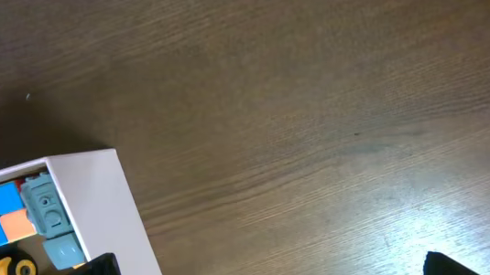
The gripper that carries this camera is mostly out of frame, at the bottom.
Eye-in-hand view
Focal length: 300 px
The gripper is lined up with the yellow toy vehicle once it moves 10 in to the left and 5 in down.
The approach depth from the fingertips to the yellow toy vehicle is about 5 in.
